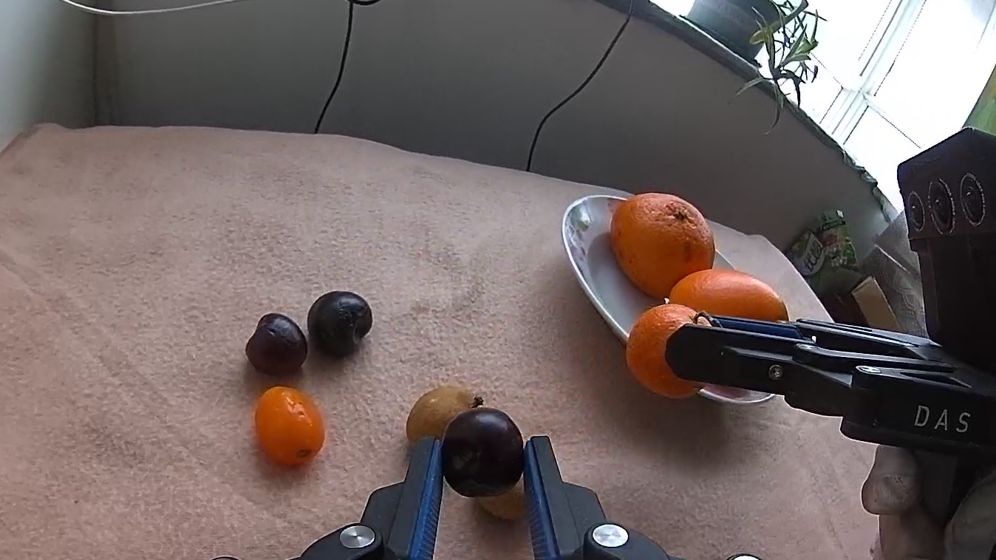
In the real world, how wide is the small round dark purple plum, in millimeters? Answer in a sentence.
The small round dark purple plum is approximately 22 mm in width.

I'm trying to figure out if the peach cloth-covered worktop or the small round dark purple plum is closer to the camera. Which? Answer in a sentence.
Looking at the peach cloth-covered worktop and the small round dark purple plum, the camera sits closer to the small round dark purple plum.

